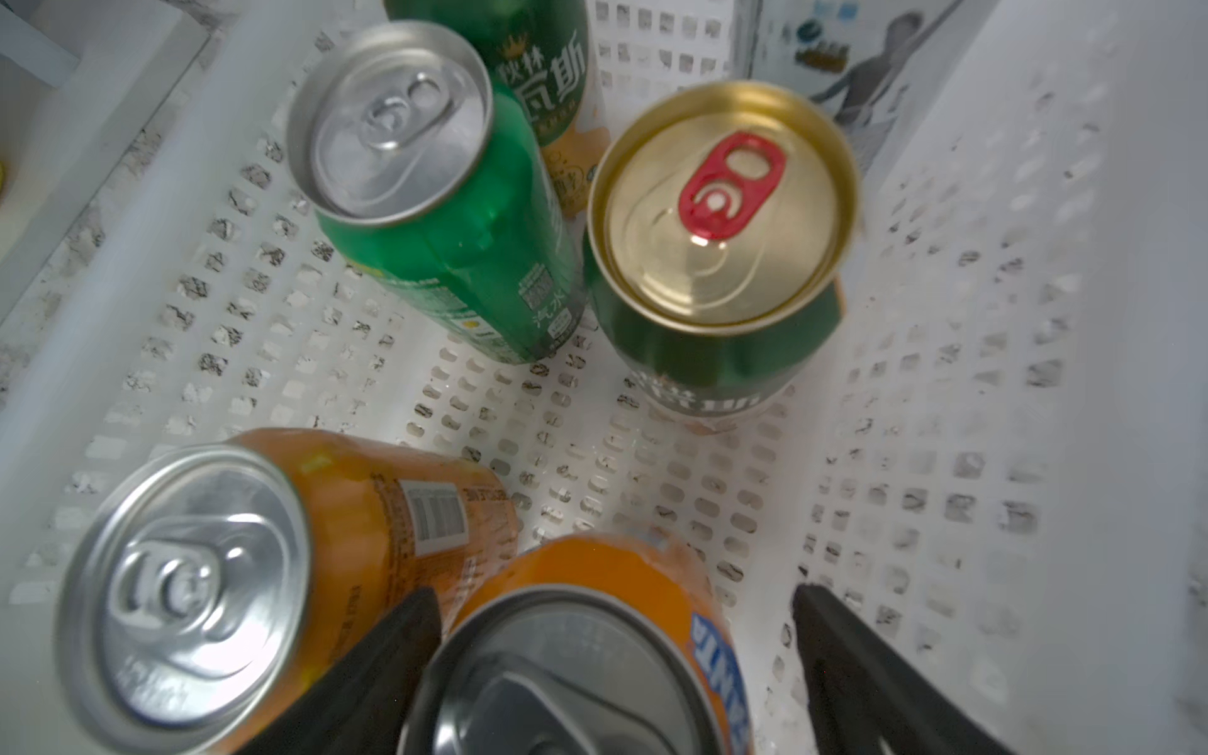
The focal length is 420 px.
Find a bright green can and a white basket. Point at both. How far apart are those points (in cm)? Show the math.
Bright green can: at (417, 168), depth ≈ 10.0 cm
White basket: at (991, 357), depth ≈ 11.3 cm
Difference in the image plane ≈ 15.3 cm
Depth difference = 11.3 - 10.0 = 1.3 cm
Total distance = √(difference in the image plane² + depth difference²) = √(15.3² + 1.3²) = 15.4 cm
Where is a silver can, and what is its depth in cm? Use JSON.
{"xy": [182, 599], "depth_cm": 7.8}
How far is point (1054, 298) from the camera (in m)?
0.10
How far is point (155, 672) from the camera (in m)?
0.08
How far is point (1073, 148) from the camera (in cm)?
10.9
